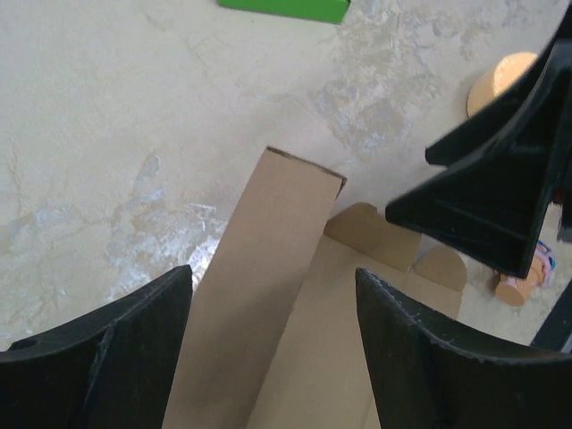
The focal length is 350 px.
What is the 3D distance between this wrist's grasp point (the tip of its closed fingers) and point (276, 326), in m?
0.035

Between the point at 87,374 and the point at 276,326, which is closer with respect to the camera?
the point at 87,374

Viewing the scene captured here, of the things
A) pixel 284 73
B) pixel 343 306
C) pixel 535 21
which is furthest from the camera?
pixel 535 21

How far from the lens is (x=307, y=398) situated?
0.254 m

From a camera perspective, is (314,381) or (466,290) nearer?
(314,381)

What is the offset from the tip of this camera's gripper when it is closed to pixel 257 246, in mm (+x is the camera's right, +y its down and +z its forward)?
(-9, -10, 32)

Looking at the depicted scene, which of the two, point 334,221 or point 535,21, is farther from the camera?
point 535,21

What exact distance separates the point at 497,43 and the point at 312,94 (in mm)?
242

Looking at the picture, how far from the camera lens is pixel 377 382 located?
0.364 feet

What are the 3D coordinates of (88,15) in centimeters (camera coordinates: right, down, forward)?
(-17.6, -17.5, 29.8)

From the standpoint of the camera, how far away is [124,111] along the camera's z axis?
0.282m

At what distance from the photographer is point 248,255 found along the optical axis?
0.179 metres

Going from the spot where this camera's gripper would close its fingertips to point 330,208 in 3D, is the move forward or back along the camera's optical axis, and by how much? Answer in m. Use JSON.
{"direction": "forward", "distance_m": 0.042}

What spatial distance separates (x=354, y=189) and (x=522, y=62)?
21.3 cm

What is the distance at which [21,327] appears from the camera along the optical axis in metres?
0.229

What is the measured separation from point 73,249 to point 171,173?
89 millimetres

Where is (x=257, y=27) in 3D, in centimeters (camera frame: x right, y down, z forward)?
(-3.2, -18.2, 33.1)

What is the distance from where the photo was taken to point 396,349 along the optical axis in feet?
0.305

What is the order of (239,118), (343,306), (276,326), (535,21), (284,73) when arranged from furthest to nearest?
(535,21)
(284,73)
(239,118)
(343,306)
(276,326)

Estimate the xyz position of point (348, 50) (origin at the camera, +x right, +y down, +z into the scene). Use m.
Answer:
(0.056, -0.167, 0.346)

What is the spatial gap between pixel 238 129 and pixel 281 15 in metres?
0.134

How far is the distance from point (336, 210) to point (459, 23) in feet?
0.911

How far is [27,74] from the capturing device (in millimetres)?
274

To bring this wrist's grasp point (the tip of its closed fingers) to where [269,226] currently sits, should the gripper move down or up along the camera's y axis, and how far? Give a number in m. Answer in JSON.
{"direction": "up", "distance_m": 0.020}

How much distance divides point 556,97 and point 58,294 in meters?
0.297

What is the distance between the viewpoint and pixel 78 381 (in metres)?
0.068

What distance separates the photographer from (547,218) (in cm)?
34.3
